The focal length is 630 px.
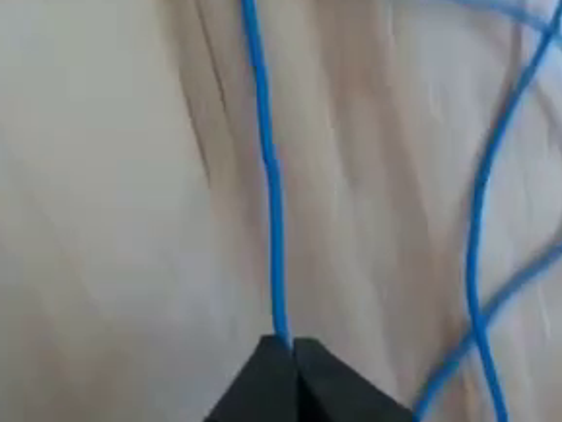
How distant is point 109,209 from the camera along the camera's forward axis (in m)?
0.111

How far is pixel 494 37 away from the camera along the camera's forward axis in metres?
0.162

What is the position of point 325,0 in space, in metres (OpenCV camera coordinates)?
(0.009, -0.045, 0.136)

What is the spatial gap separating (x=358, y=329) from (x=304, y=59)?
0.060m

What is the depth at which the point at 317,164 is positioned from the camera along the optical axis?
0.133 meters

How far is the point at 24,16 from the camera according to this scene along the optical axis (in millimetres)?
104

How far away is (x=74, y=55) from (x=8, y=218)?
3.1 centimetres

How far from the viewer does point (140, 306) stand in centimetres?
11.3

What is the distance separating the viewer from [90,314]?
107 mm

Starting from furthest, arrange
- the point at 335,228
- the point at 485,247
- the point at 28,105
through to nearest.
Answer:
the point at 485,247 → the point at 335,228 → the point at 28,105

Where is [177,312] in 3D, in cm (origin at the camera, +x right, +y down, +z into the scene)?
(-2.0, 1.9, 11.6)

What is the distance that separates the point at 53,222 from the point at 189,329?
3.3 cm

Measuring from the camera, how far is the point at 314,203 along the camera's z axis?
0.132 m

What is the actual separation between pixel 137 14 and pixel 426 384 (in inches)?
4.06

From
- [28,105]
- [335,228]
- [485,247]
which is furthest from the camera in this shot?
[485,247]

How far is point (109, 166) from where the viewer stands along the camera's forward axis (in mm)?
111

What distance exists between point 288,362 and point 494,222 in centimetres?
9.2

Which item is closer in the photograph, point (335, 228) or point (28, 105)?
point (28, 105)

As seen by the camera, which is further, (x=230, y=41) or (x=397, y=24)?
(x=397, y=24)

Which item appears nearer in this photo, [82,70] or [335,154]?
[82,70]

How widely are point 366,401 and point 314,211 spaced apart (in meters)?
0.062

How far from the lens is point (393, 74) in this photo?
0.145 meters

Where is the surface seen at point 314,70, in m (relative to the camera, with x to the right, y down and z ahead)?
(0.007, -0.029, 0.133)
